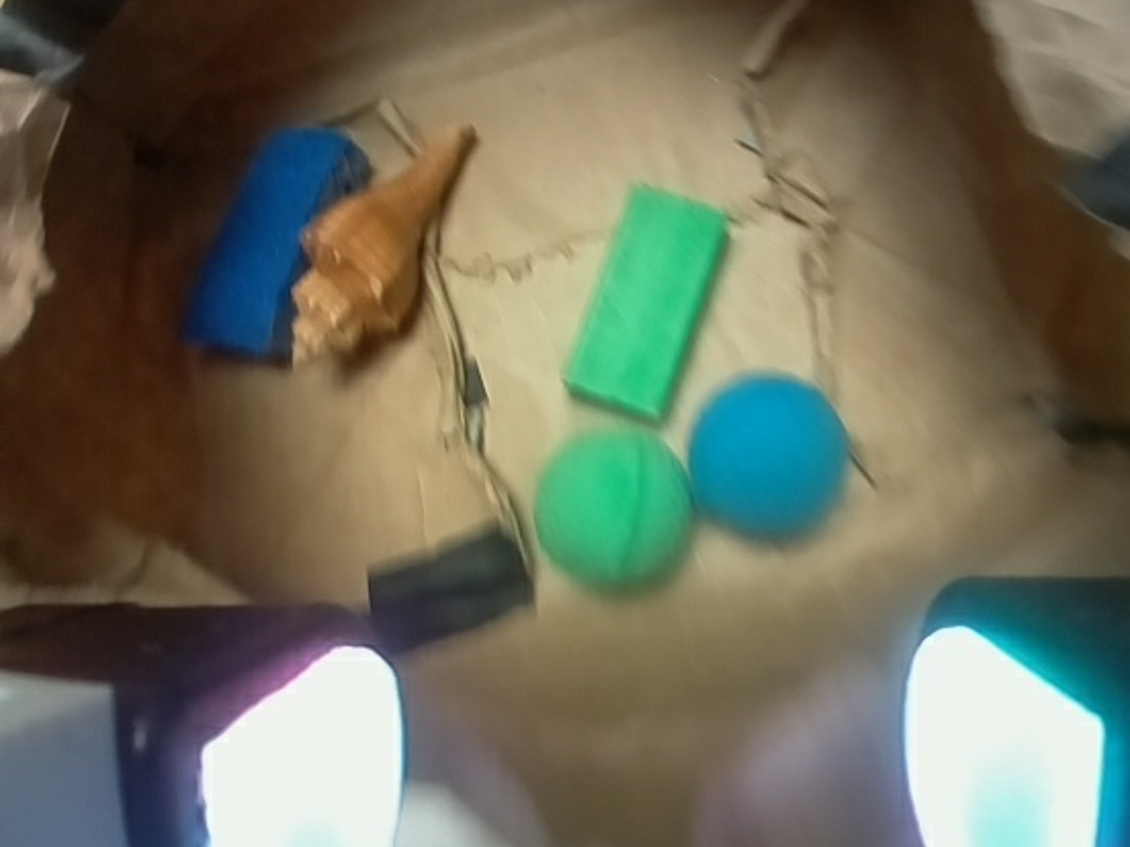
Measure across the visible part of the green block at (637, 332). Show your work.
Actual span: about 6.4 cm
Edge pixels: (612, 404), (684, 199)
Span in pixels = sqrt((684 - 612)^2 + (404 - 199)^2) = 217 px
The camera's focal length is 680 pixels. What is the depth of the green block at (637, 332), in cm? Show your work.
Depth = focal length * actual span / span in pixels = 680 * 6.4 / 217 = 20.1 cm
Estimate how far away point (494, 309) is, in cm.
20.7
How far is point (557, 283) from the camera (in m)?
0.207
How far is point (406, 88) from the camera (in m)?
0.217
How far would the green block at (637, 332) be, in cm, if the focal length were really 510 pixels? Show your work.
Depth = focal length * actual span / span in pixels = 510 * 6.4 / 217 = 15.0 cm
